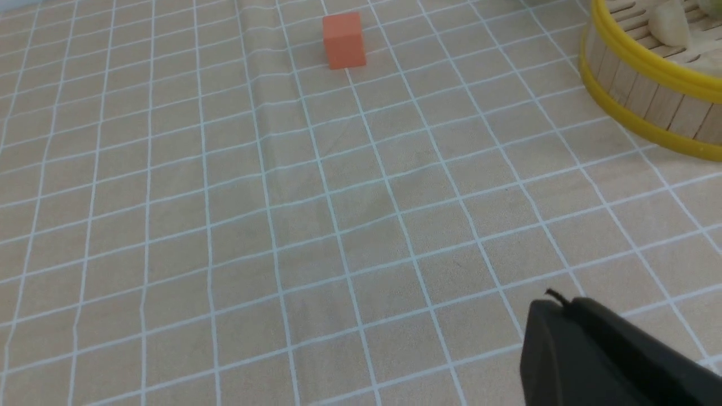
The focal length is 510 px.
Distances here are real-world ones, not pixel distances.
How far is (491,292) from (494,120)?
0.525ft

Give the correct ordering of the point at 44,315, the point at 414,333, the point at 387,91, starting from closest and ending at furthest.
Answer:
1. the point at 414,333
2. the point at 44,315
3. the point at 387,91

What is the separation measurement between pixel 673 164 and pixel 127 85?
0.497m

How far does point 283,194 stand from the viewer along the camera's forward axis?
0.408 m

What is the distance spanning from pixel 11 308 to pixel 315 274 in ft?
0.741

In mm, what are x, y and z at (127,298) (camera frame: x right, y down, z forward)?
(-170, 64, 369)

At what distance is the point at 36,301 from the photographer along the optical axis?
0.377 metres

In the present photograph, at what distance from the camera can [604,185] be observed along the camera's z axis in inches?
14.86

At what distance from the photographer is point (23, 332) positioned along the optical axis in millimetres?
362

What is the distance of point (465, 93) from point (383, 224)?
0.506ft

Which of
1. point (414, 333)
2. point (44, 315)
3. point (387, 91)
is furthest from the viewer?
point (387, 91)

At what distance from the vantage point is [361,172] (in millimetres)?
413

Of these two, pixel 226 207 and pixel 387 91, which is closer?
pixel 226 207

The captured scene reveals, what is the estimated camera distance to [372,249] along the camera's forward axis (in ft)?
1.209

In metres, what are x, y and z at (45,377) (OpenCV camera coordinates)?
(-0.211, 0.112, 0.340)

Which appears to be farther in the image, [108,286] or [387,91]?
[387,91]

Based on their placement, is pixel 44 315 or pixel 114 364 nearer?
pixel 114 364

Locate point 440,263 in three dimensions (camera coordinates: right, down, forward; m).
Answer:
(0.054, 0.038, 0.356)

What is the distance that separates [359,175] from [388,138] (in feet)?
0.147

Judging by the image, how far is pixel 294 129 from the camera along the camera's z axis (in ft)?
1.479

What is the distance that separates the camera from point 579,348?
9.4 cm

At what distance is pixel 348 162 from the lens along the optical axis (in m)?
0.421

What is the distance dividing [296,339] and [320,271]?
2.02 inches
